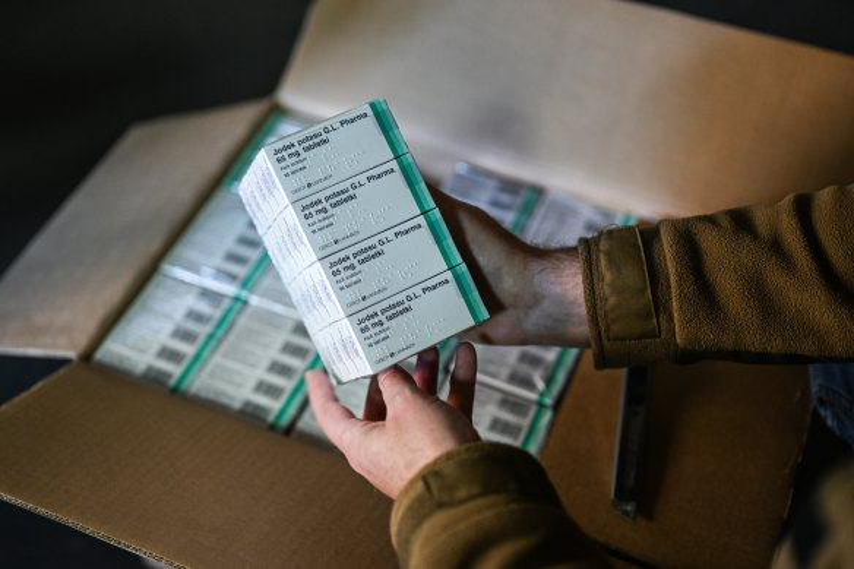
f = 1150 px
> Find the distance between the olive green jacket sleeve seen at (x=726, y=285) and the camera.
It's 87.7 cm away.
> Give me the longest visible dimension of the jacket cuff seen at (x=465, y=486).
About 10.4 cm, I think.
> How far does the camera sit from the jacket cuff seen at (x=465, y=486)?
Maybe 77.4 cm.
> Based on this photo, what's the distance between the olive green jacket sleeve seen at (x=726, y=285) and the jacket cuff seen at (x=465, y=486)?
I'd say 26.4 cm.
